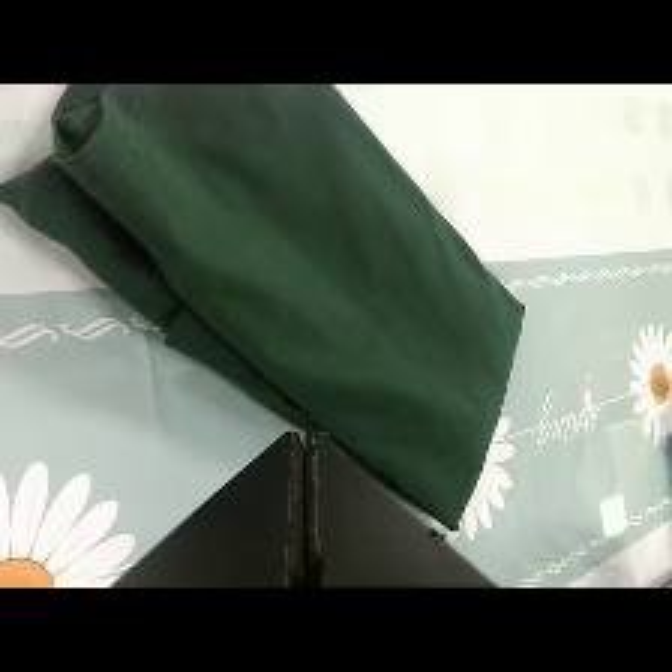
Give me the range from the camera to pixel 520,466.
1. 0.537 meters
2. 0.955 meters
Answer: 1.
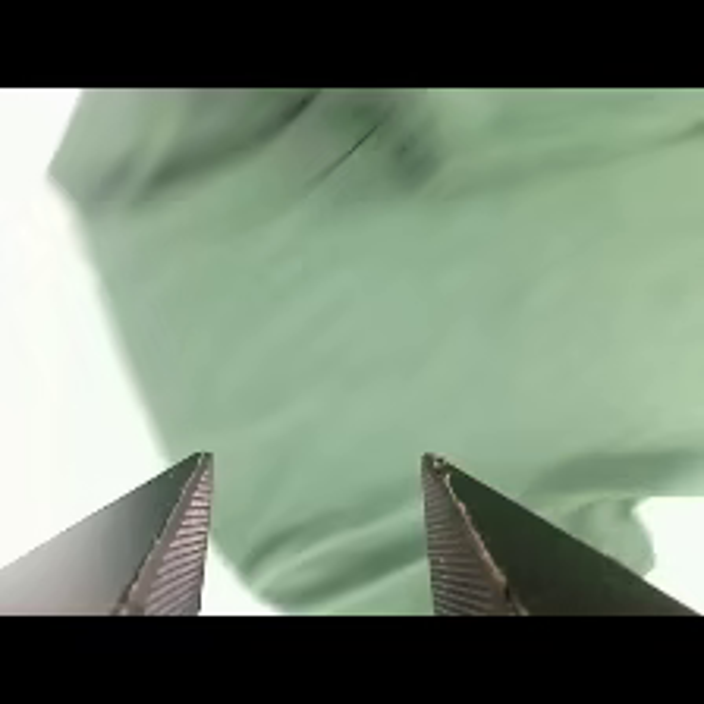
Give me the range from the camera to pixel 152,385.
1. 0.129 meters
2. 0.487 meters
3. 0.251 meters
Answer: 3.
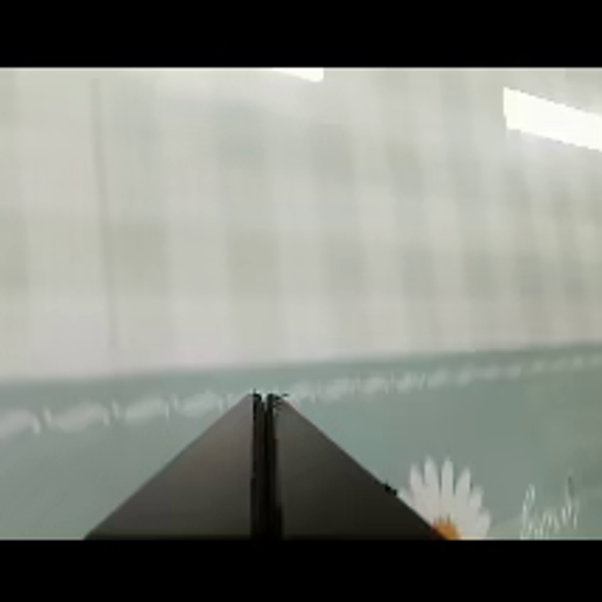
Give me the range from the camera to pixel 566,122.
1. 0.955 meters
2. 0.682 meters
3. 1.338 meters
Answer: 2.
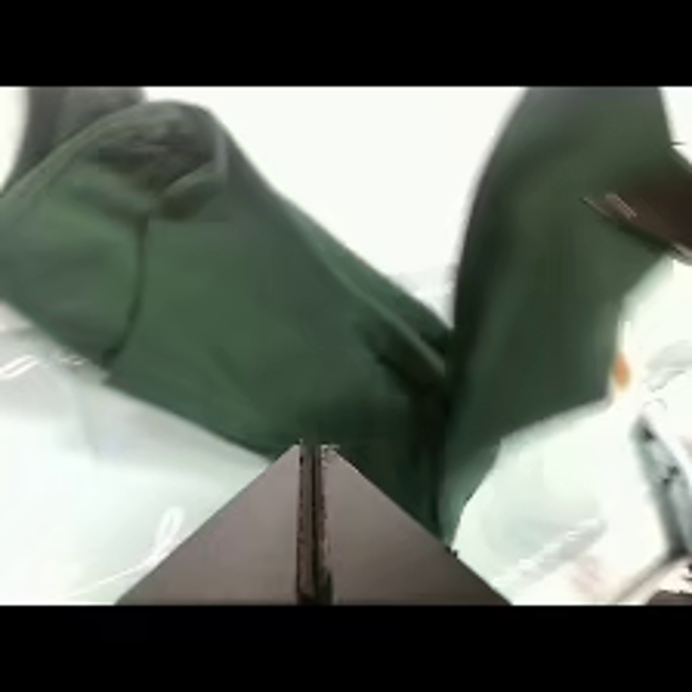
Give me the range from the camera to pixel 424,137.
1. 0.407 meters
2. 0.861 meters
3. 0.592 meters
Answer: 3.
